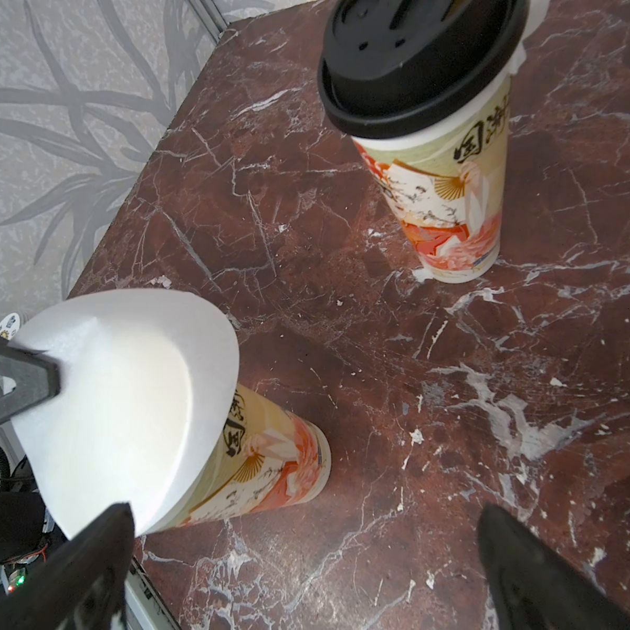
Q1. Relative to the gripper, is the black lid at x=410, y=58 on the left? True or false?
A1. false

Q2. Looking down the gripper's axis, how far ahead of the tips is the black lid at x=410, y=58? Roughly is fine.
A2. about 0.10 m

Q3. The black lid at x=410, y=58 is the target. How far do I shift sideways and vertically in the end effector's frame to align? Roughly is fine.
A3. right: 0.04 m; up: 0.11 m

